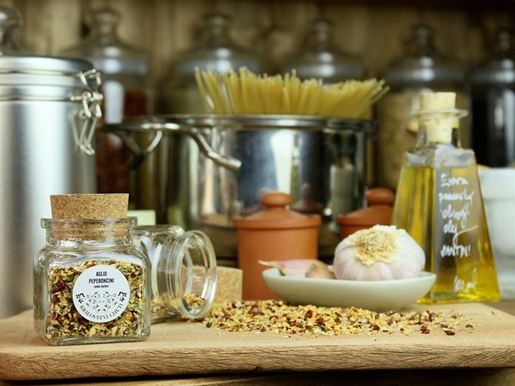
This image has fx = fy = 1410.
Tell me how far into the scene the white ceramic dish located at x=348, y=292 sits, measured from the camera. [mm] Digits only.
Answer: 967
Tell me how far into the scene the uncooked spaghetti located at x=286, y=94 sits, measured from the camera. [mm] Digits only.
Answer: 1144
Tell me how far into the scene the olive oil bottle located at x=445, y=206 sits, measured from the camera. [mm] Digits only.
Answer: 1045
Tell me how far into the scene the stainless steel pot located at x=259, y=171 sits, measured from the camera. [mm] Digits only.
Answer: 1145
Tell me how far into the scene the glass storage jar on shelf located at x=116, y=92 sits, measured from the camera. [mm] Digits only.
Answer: 1312
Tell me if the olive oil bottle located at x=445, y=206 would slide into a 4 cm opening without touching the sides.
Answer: No
